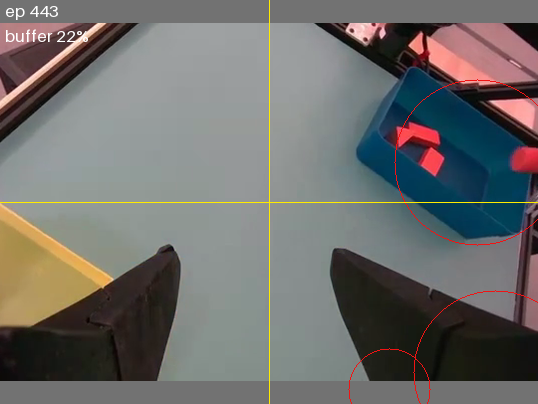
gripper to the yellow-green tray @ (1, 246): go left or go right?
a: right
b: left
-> b
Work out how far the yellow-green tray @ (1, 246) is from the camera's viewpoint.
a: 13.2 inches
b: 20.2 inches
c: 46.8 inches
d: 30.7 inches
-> a
